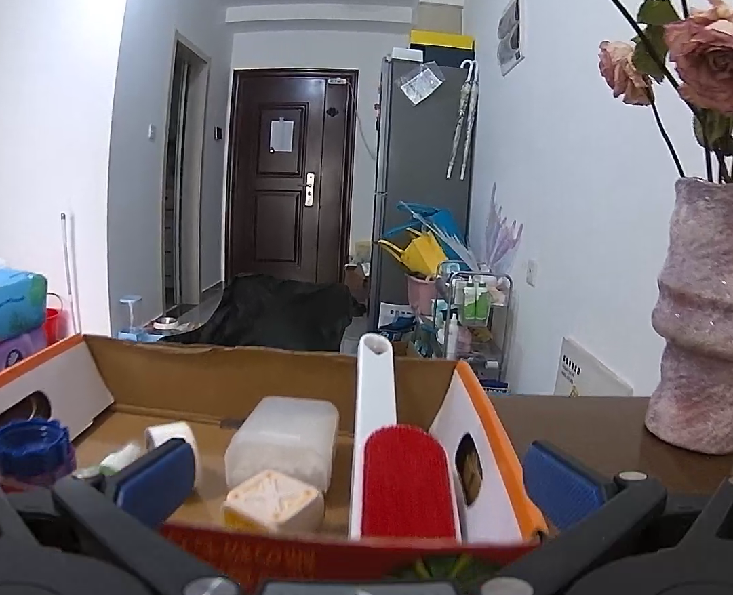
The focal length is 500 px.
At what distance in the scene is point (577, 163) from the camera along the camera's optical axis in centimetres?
136.2

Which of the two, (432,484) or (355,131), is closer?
(432,484)

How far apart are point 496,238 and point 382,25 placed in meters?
2.971

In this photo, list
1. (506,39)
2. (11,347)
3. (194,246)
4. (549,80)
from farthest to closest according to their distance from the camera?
(194,246) → (506,39) → (549,80) → (11,347)

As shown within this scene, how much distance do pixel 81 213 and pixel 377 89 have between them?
2920mm

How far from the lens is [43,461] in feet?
0.773

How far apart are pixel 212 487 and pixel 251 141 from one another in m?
4.586

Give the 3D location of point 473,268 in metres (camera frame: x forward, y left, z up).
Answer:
(2.214, -0.475, 0.133)

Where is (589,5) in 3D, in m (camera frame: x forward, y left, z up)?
(1.176, -0.640, 0.852)

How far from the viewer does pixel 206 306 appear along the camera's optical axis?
12.660ft

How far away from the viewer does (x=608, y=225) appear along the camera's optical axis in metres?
1.170

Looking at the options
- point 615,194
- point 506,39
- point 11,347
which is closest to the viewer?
point 11,347

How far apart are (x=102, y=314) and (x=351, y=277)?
2.319 meters

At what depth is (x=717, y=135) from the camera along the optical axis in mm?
310

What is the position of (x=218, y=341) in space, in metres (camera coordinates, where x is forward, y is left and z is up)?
(1.621, 0.489, -0.142)

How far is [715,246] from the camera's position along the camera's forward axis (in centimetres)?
34.6

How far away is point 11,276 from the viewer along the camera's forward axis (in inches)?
15.75

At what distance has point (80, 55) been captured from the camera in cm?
225.3

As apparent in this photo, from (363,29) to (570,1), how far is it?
3.326 metres

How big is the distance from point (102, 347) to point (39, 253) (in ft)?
8.698

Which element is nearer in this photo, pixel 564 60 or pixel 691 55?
pixel 691 55

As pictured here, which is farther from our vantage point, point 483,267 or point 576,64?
point 483,267

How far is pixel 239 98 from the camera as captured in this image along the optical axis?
173.81 inches
